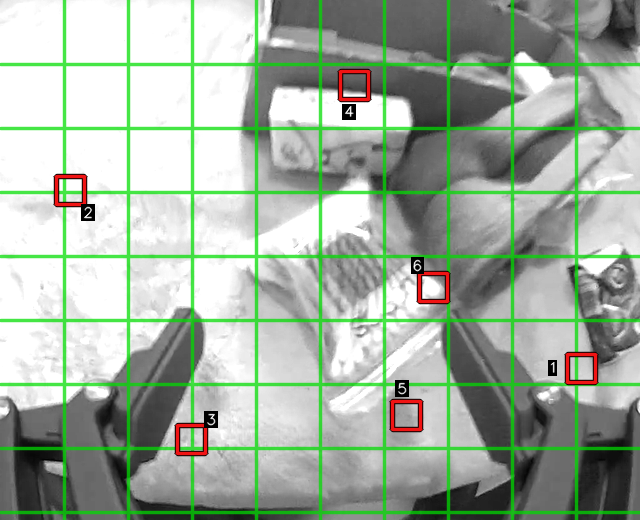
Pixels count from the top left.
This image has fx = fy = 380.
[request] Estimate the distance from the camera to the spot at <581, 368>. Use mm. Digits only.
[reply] 190
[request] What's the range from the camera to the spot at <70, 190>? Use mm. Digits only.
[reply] 172
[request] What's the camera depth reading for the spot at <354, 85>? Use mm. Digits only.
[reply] 168
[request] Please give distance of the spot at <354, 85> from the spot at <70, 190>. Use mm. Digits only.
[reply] 160
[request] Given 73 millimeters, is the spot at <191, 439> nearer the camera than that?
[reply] No.
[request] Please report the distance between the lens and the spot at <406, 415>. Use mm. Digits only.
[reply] 169
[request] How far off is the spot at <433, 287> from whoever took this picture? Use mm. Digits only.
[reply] 161
